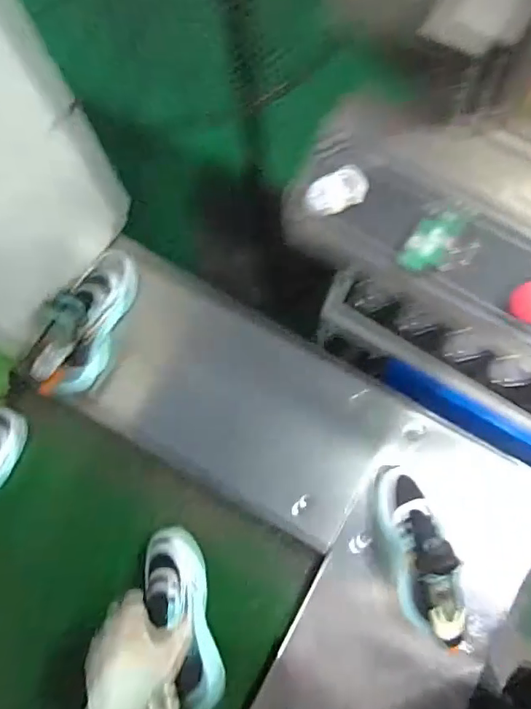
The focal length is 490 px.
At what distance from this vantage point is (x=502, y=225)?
47.5cm

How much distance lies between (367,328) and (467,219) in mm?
370

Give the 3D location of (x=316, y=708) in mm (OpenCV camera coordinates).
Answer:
(74, 495, 691)

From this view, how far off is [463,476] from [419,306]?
0.262m

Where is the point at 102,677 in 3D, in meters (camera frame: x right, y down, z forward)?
(-0.163, 0.327, 0.509)

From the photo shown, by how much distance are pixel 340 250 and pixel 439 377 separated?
0.391 m

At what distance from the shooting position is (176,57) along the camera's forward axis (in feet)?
3.410

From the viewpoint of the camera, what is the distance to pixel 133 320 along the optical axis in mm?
776

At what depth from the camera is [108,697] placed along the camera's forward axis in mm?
494

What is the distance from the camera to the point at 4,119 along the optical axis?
0.678 meters

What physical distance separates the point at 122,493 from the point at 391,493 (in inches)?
21.02

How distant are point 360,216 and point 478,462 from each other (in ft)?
1.389

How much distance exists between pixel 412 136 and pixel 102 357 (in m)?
0.522

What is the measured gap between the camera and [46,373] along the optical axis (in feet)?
2.235

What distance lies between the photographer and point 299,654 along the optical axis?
70.4cm

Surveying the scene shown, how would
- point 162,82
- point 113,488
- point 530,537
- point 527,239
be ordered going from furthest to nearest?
1. point 162,82
2. point 113,488
3. point 530,537
4. point 527,239

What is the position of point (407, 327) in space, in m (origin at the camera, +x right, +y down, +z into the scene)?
(0.230, -0.043, 0.781)

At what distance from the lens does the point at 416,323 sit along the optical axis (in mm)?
769

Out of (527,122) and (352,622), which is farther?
(352,622)

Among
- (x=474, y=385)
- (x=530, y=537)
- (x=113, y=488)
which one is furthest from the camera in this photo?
(x=113, y=488)

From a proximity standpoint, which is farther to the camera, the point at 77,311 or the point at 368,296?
the point at 368,296

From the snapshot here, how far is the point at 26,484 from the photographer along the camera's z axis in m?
0.813

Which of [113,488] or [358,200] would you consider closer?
[358,200]
